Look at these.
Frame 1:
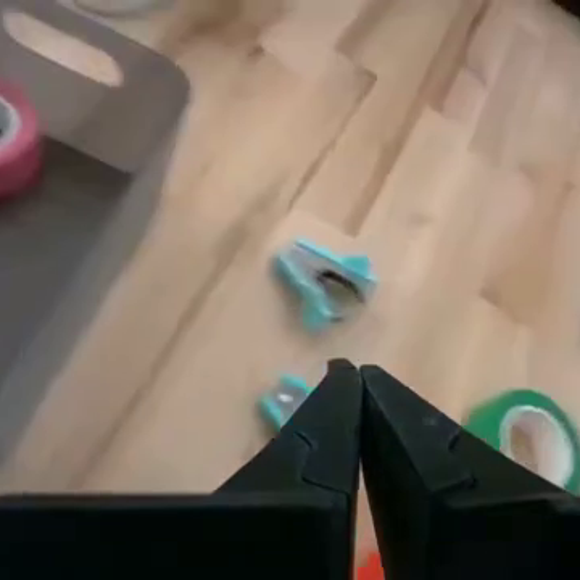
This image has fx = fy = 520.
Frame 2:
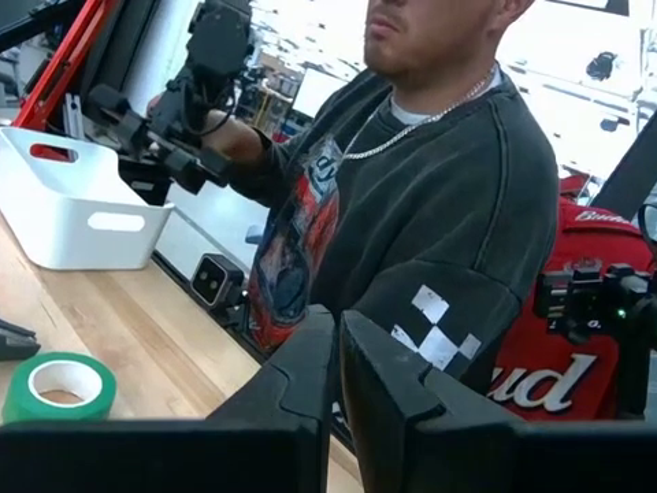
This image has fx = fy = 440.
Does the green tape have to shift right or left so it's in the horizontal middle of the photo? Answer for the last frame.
right
